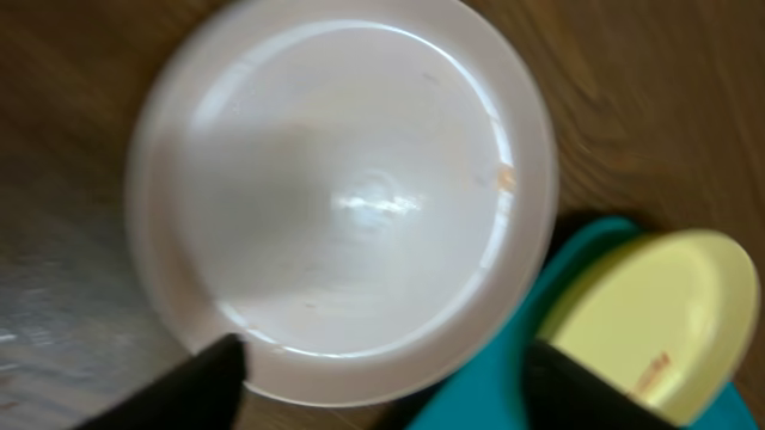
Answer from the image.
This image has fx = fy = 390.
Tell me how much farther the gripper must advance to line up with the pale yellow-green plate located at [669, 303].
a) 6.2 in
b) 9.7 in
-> a)
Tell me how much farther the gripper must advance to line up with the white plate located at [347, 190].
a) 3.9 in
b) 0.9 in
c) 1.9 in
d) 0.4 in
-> a)
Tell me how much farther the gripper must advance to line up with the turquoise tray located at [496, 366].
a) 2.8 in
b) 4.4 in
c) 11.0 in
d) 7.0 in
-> b)
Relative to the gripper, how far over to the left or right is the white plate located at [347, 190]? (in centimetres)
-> 1.7 cm left.
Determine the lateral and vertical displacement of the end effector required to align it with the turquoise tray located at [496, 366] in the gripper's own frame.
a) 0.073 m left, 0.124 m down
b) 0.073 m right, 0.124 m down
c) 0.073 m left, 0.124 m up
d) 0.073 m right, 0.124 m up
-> b)
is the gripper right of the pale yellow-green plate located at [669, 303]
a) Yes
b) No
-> b)
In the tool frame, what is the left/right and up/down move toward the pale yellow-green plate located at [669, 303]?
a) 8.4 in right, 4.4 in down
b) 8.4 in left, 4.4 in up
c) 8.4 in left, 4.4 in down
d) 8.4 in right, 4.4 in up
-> a)
